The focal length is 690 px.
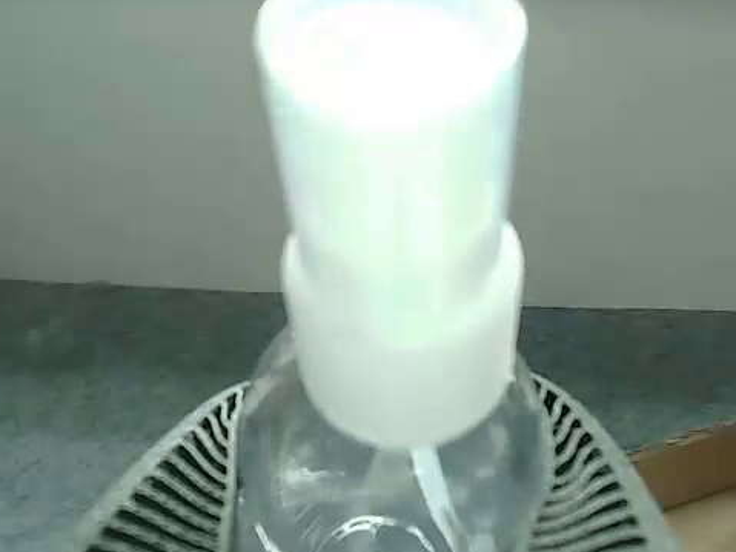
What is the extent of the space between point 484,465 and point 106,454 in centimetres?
31.8

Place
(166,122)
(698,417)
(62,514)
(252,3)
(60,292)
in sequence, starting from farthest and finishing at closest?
(60,292) > (166,122) > (252,3) > (698,417) > (62,514)

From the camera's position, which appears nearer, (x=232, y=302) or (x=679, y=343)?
(x=679, y=343)

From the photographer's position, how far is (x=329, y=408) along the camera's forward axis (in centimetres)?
9.9

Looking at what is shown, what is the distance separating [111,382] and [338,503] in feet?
1.18

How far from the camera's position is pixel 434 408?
0.313 feet

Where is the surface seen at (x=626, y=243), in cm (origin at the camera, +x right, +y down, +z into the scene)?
(17.7, -2.2, 46.9)

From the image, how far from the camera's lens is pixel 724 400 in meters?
0.40

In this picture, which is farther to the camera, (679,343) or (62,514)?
(679,343)

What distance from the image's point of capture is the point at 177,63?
1.478ft

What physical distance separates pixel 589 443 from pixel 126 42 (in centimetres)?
42.7

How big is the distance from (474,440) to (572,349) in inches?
14.44

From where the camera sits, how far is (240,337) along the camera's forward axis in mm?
468

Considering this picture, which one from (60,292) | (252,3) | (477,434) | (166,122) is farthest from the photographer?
(60,292)

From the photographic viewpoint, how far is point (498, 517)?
102 millimetres

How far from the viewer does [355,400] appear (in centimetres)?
9.6

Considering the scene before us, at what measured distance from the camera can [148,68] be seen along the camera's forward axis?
1.488ft

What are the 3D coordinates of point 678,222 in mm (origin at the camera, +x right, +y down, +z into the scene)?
(207, -36, 457)

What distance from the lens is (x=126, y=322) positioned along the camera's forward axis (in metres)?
0.49

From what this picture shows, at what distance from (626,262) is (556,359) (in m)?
0.09

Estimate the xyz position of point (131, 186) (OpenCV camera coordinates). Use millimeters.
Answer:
(-168, -63, 495)

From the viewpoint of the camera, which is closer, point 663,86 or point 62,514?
point 62,514

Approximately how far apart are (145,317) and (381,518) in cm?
42.0
